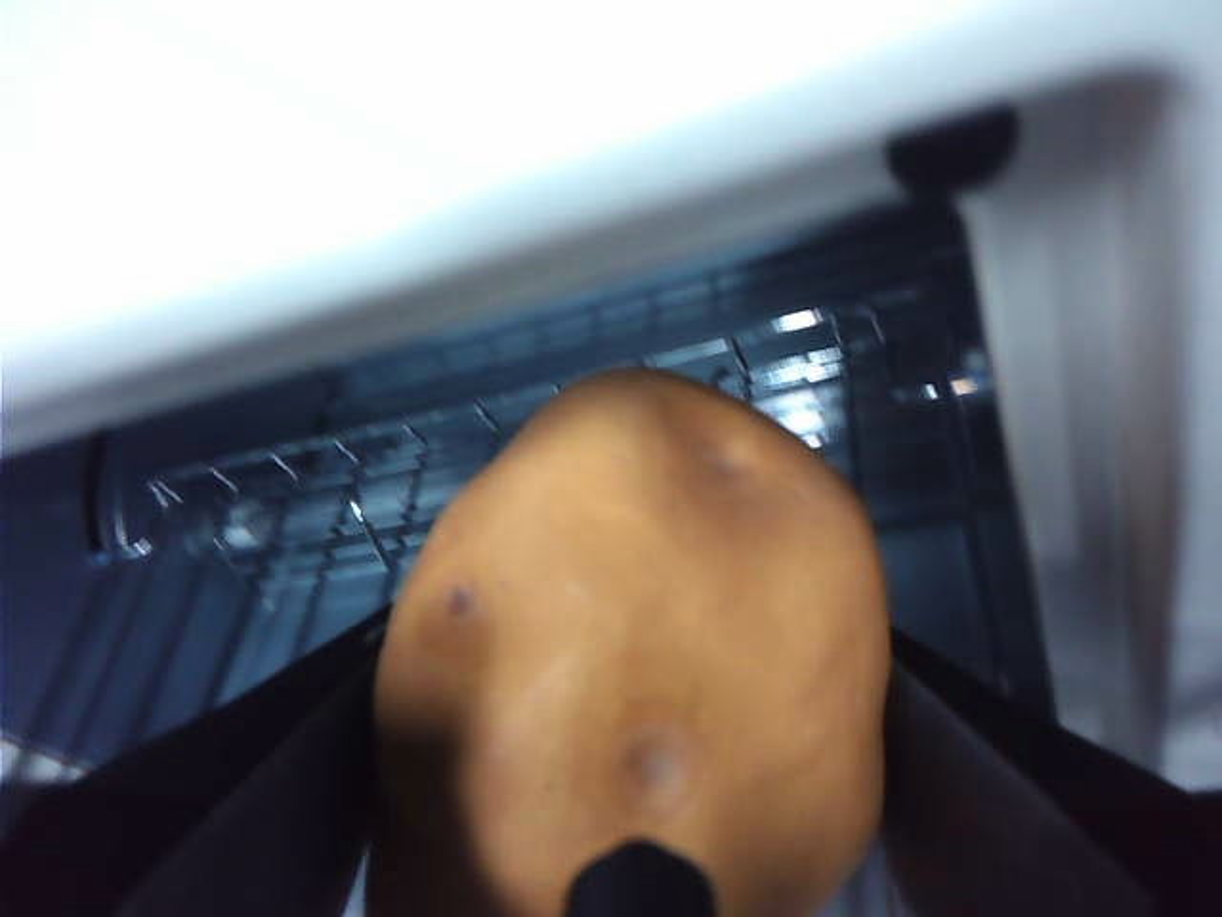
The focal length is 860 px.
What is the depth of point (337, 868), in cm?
10.5
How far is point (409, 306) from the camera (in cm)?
8.2
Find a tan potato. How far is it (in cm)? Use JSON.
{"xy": [634, 650], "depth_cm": 8.3}
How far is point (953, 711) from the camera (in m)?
0.097
